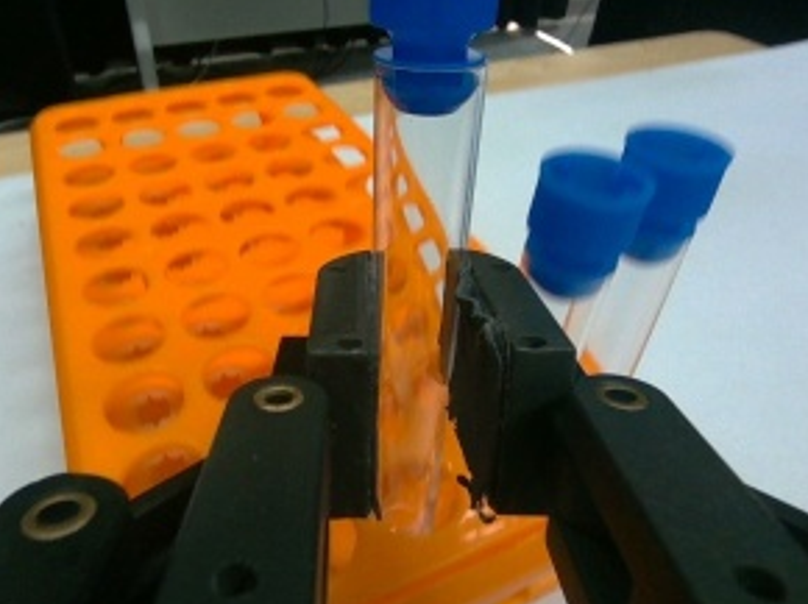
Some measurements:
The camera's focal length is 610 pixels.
What's the depth of the blue-capped tube located at (684,154) in this frame in millimetres?
Around 96 mm.
How broad is the blue cap located at (592,193) in millimetres?
Around 15 mm.
What's the camera's distance to the blue cap located at (592,193) in millimetres?
Around 85 mm.
Q: distance between the blue-capped tube located at (684,154) and the blue cap located at (592,193) in millimetres?
Around 23 mm.
